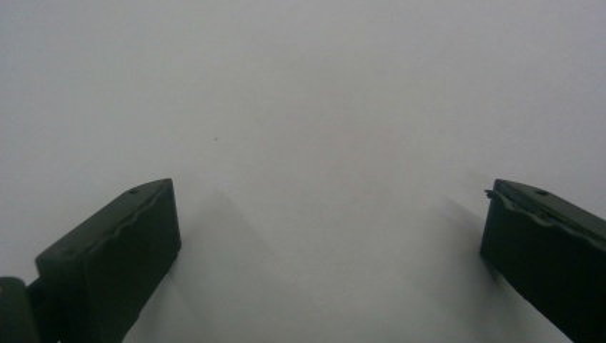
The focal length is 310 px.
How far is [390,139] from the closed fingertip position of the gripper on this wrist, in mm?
31

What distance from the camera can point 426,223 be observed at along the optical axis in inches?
4.06

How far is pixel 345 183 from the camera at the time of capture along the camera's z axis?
4.29 inches

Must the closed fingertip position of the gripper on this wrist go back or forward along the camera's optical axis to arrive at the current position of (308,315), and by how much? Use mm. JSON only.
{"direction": "back", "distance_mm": 20}

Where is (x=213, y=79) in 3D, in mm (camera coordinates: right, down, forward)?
(-37, -38, 129)

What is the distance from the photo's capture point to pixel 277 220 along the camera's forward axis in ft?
0.341

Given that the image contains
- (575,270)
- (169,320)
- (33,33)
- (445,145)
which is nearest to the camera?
(575,270)

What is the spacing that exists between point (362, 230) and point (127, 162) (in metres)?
0.087

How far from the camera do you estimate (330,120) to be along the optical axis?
120mm

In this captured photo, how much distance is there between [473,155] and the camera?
0.372 ft

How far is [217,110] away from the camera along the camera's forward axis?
12.2cm

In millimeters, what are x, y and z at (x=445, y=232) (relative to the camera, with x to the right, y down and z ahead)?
(47, 20, 102)

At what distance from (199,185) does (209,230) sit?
17 millimetres

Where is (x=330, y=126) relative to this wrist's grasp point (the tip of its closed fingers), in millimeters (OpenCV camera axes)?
(2, -24, 6)

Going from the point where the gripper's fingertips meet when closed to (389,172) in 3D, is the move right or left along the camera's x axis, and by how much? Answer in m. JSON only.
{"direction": "right", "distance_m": 0.022}

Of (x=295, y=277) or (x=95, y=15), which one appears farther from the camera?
(x=95, y=15)

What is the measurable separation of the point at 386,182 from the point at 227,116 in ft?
0.213

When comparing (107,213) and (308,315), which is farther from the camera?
(308,315)

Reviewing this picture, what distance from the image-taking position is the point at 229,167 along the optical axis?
11.2 centimetres

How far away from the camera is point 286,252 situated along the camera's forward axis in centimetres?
10.0

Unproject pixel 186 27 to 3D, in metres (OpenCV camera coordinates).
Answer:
(-0.053, -0.066, 0.142)

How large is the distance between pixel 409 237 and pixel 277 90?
0.075 m

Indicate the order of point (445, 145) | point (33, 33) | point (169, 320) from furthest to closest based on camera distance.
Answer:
point (33, 33), point (445, 145), point (169, 320)

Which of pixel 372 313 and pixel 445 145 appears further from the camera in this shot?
pixel 445 145

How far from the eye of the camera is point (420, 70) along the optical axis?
13.1 centimetres

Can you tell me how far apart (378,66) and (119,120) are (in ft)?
0.352

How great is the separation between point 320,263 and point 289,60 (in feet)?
0.280
